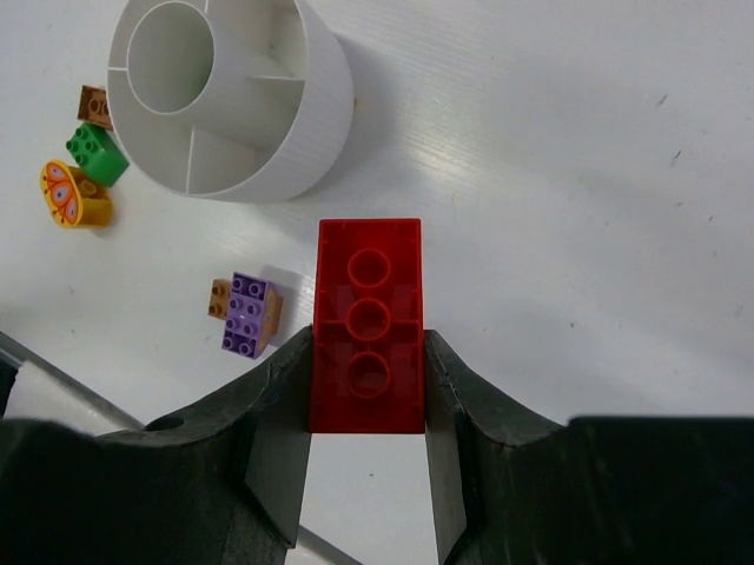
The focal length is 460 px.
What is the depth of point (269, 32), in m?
0.335
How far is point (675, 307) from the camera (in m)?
0.292
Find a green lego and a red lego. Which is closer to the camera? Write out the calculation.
Green lego: at (98, 155), depth ≈ 40.4 cm
Red lego: at (368, 379), depth ≈ 13.0 cm
Depths: 13.0 < 40.4
Closer to the camera: red lego
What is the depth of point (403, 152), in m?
0.339
